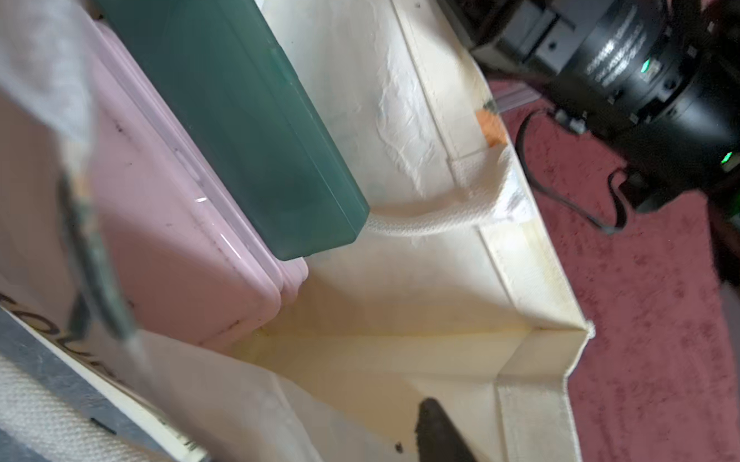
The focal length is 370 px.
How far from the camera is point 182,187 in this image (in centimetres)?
19.3

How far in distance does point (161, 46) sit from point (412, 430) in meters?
0.230

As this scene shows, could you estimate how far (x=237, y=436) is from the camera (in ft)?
0.241

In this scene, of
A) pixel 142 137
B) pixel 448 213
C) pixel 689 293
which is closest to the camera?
pixel 142 137

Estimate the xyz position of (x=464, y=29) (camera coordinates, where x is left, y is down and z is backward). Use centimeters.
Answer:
(-4.2, -8.6, -16.8)

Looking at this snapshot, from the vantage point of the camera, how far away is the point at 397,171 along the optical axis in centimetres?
22.1

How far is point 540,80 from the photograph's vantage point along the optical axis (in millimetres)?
163

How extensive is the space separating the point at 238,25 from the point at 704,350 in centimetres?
79.0

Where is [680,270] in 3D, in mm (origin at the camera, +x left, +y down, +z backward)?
(-510, 58, -663)

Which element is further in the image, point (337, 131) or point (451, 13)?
point (337, 131)

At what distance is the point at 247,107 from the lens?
0.176m

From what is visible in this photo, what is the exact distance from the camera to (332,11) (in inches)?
7.62

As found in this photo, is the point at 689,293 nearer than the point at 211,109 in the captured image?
No

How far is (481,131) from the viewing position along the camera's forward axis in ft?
0.651

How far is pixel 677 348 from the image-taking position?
2.127 feet

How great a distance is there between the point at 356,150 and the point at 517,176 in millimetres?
92

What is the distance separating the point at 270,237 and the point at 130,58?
0.367ft

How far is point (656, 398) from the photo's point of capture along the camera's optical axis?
0.650m

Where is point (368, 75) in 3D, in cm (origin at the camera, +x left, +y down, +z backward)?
(0.2, -8.1, -20.2)

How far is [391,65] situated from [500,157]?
72mm

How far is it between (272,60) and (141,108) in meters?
0.071

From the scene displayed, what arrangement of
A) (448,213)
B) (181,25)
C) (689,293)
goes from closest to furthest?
1. (181,25)
2. (448,213)
3. (689,293)

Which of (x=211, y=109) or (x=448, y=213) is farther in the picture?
(x=448, y=213)
